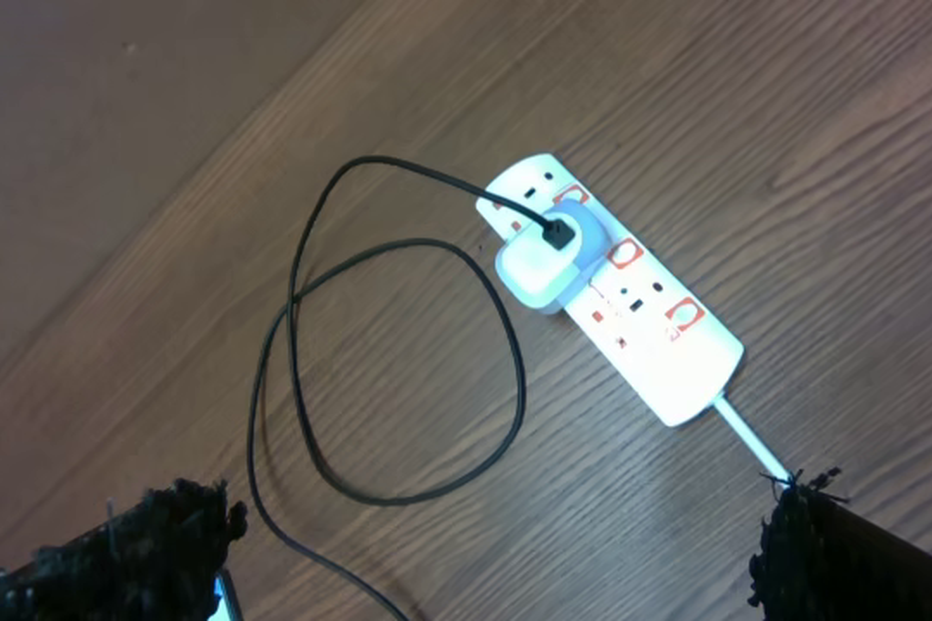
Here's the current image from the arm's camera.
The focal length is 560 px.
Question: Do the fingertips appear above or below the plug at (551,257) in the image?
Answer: below

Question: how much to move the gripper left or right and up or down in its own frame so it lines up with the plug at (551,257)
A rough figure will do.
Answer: 0.03 m to the right and 0.04 m down

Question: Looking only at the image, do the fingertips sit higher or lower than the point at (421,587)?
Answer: higher

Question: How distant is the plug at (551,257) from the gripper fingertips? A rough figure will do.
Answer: 0.25 m

